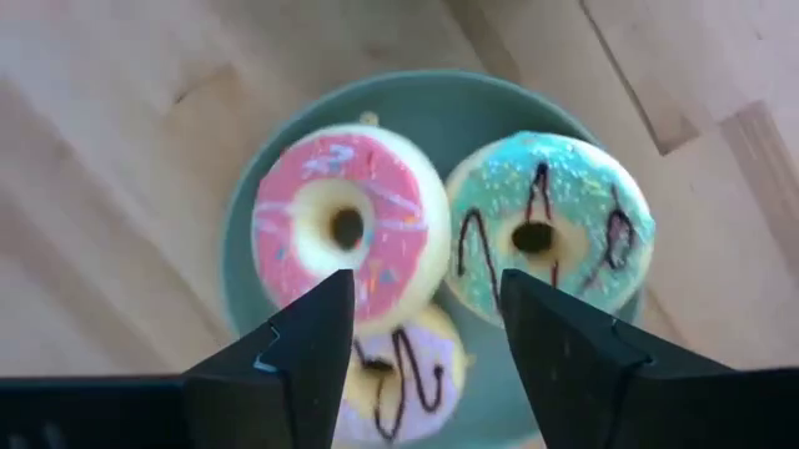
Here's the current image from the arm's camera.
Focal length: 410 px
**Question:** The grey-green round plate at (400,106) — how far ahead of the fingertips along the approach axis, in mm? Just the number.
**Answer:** 81

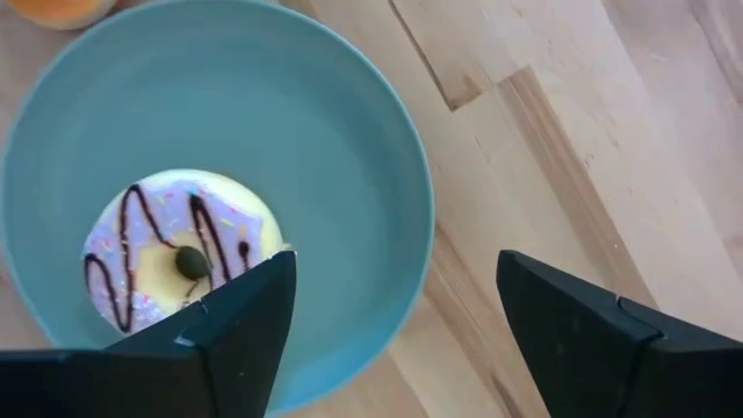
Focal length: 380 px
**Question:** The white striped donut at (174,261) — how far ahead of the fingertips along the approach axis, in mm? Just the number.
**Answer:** 50

